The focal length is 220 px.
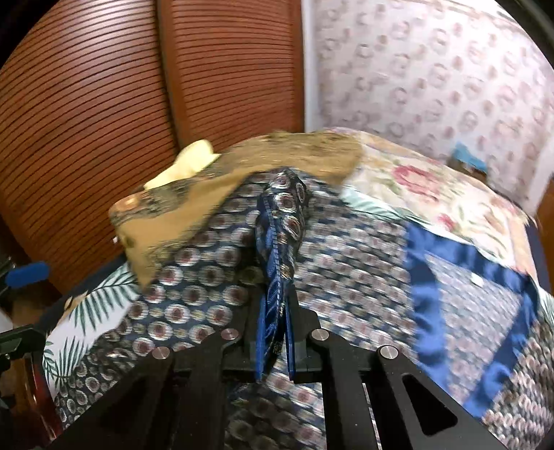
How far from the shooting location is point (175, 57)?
1.716 ft

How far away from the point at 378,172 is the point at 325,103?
139.4 cm

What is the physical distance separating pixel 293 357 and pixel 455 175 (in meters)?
1.260

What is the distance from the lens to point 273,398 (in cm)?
11.0

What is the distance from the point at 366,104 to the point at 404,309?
6.548 ft

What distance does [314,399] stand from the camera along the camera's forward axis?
0.108 meters

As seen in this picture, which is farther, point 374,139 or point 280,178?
point 374,139

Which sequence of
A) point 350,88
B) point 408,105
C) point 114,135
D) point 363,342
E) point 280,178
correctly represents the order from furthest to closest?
point 350,88, point 408,105, point 114,135, point 280,178, point 363,342

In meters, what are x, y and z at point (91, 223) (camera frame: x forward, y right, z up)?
(0.545, -0.599, 0.013)

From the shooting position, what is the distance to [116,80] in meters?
0.436

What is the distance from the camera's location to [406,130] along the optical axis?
1533 mm

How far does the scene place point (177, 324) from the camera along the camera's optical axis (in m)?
0.135

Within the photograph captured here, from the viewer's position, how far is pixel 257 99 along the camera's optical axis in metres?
0.890

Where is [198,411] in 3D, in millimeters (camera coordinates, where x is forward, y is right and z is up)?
(39, -19, -46)

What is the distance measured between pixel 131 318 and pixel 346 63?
7.106ft

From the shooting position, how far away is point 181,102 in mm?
627

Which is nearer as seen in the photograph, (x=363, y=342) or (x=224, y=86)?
(x=363, y=342)

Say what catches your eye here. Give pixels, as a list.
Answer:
- dark blue patterned cloth (280,241)
